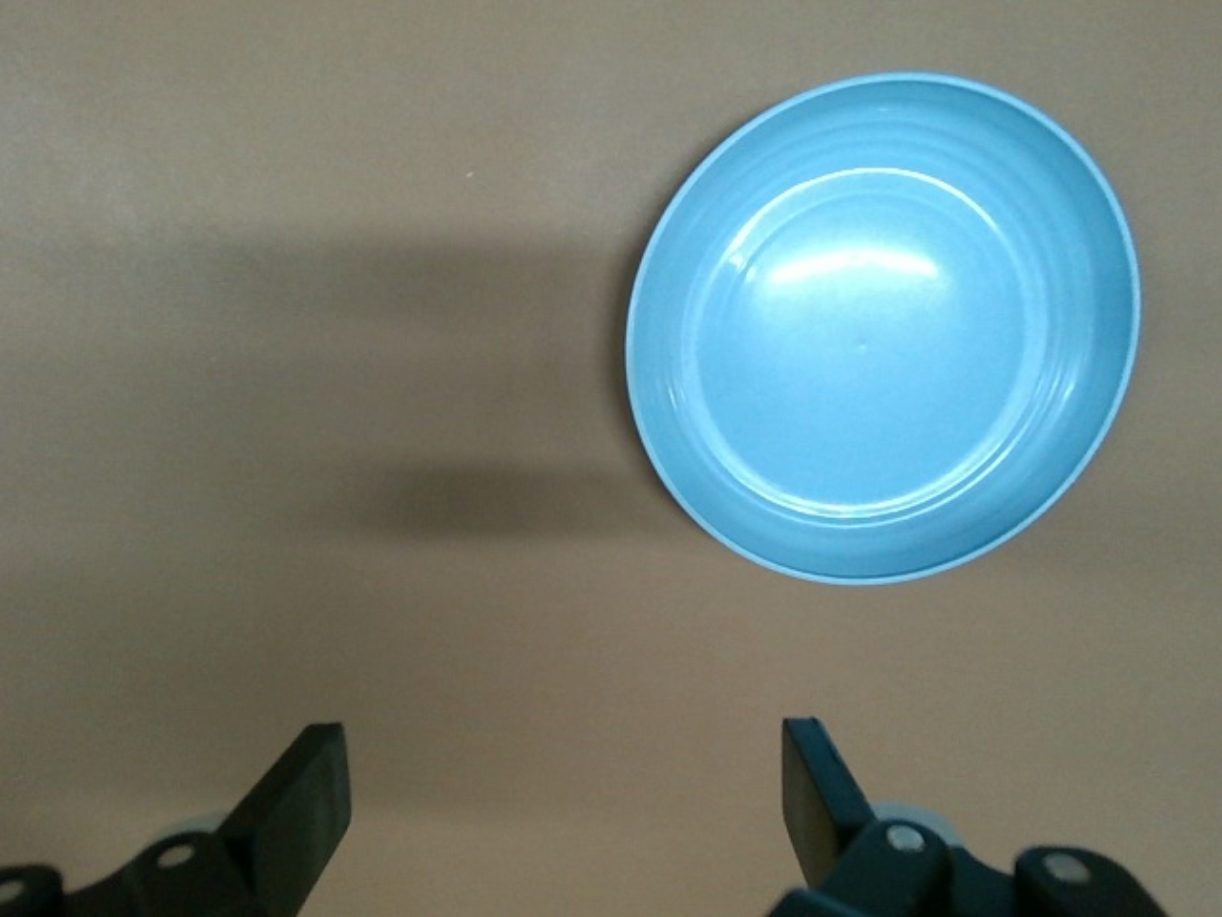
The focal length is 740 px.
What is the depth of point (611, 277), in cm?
30.1
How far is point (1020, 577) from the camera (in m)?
0.33
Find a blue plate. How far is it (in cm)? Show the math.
Pixel: (884, 314)
Edge pixels: (629, 328), (1137, 328)
Apparent size = 1137 − 629 = 508 px
Actual size ≈ 19.3 cm
Distance from the camera = focal length × actual size / apparent size = 740 × 19.3 / 508 = 28.1 cm
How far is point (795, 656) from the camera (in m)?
0.34
